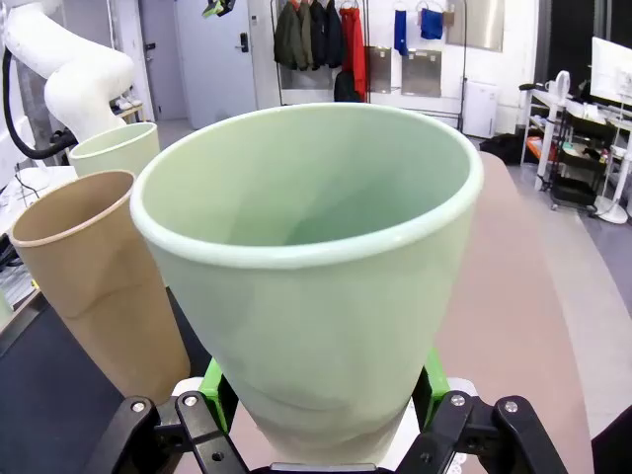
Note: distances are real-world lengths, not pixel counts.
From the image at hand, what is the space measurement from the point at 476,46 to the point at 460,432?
12.869ft

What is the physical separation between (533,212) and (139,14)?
5.160 meters

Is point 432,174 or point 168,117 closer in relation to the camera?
point 432,174

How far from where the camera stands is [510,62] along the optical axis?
9.734 ft

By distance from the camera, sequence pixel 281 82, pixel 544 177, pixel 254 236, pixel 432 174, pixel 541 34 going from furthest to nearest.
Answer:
1. pixel 281 82
2. pixel 541 34
3. pixel 544 177
4. pixel 254 236
5. pixel 432 174

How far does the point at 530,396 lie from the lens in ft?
0.733

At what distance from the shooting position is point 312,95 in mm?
3778

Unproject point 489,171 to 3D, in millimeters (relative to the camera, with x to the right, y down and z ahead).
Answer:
(299, -134, 564)

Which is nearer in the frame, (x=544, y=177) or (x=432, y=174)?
(x=432, y=174)

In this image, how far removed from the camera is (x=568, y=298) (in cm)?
141.8

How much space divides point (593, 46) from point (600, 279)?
4.939 ft

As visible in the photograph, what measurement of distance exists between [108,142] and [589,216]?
275.9 centimetres

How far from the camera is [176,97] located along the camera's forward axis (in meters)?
4.364

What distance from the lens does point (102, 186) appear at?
20.6cm

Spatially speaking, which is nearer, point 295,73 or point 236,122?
point 236,122

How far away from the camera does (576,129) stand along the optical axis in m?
1.927

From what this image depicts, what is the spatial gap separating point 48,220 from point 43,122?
334.6 cm

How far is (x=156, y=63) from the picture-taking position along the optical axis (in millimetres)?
4138

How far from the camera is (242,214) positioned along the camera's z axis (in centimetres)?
11.7

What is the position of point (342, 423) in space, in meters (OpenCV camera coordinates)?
(0.007, 0.049, 0.093)

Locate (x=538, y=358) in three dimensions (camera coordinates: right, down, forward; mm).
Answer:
(187, 93, 251)

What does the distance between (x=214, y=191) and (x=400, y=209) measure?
5.8cm

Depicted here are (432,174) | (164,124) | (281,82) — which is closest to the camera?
(432,174)
